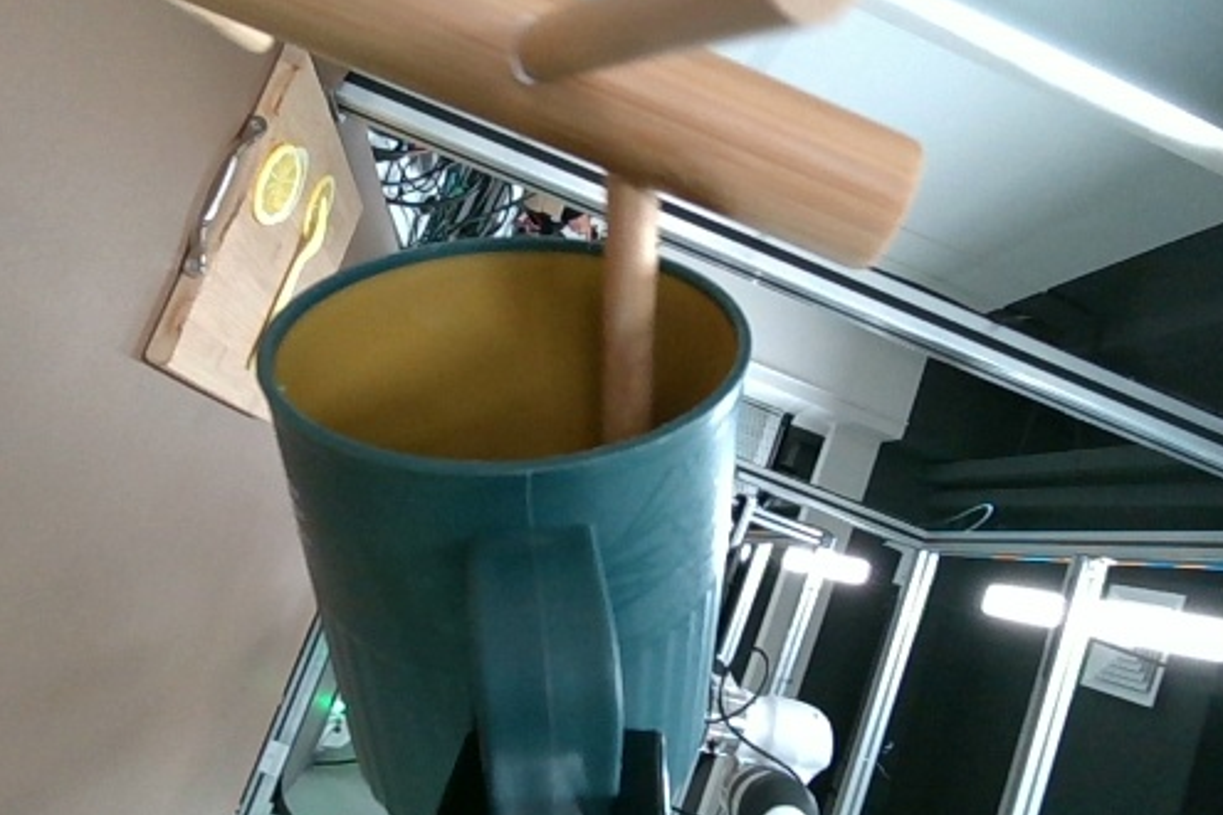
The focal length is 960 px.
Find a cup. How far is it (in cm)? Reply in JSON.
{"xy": [517, 576], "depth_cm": 12.9}
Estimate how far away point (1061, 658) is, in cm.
135.2
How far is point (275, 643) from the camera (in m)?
1.561
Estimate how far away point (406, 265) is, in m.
0.184
